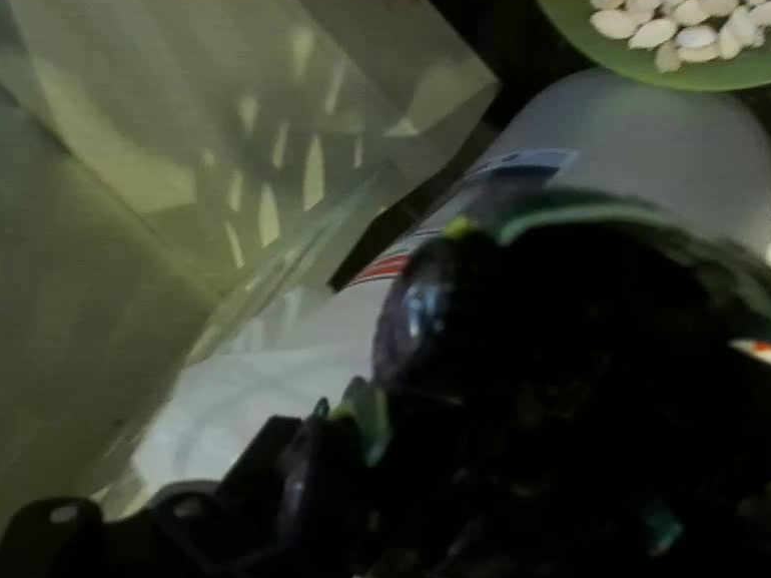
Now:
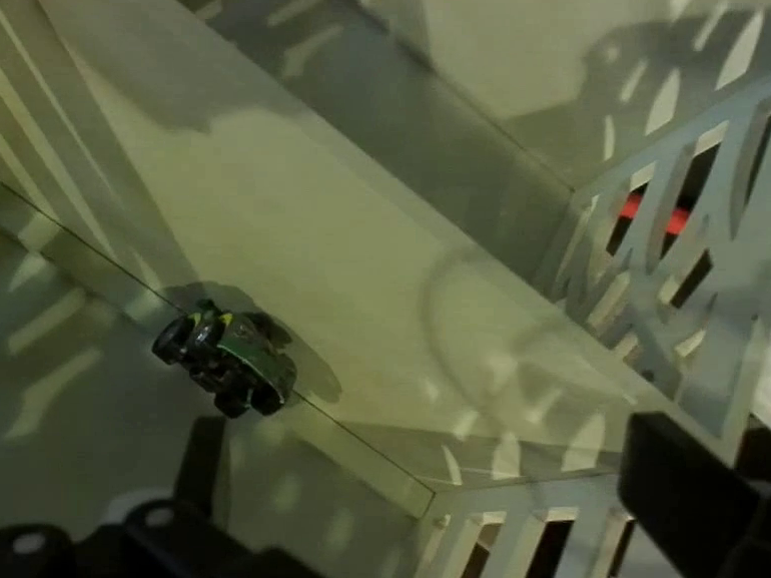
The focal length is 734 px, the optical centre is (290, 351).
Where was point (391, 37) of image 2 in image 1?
[23, 113]
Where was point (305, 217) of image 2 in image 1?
out of view
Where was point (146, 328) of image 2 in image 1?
out of view
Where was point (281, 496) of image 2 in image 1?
out of view
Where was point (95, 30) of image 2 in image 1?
out of view
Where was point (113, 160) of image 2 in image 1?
out of view
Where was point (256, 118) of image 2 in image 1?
out of view
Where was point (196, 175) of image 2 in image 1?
out of view
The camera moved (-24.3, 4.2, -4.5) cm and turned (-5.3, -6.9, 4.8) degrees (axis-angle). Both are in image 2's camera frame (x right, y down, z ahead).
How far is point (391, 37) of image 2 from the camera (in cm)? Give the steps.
In image 1: (23, 113)
Lens distortion: small
Without the rotation = (23, 113) rotated by (5.3, 6.9, -4.8) degrees = (91, 66)
Parallax in x = 91 − 391 = -300 px
Pixels from centre = 91 − 290 = -199 px
Depth = (focal length × move right − pixels from centre × move ahead) ÷ parallax = (734 × (-24.3) − (-199) × (-4.5)) ÷ (-300) = (-17836.2 − 895.5) ÷ (-300) = -18731.7 ÷ (-300) = 62.4 cm
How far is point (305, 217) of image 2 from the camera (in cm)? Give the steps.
In image 1: out of view, so can't triangulate
Depth by eye ≈ 33.0 cm
